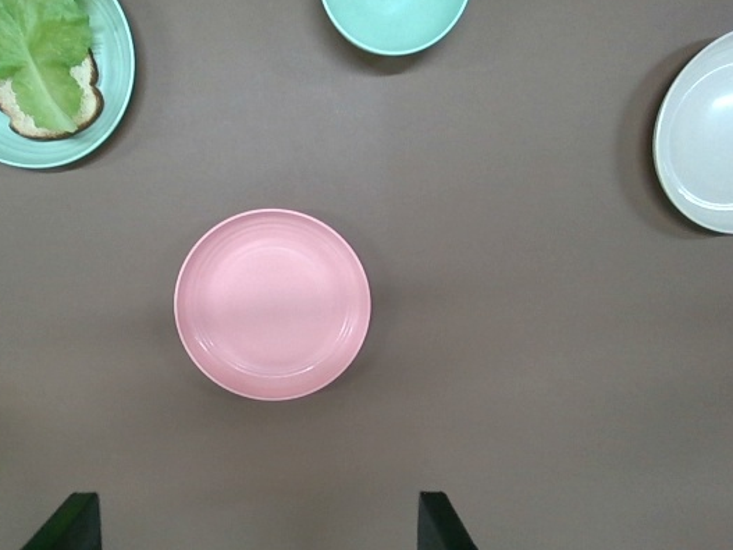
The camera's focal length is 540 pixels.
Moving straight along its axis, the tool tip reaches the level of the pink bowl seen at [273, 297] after 0.406 metres.
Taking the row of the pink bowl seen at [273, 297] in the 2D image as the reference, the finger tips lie below it.
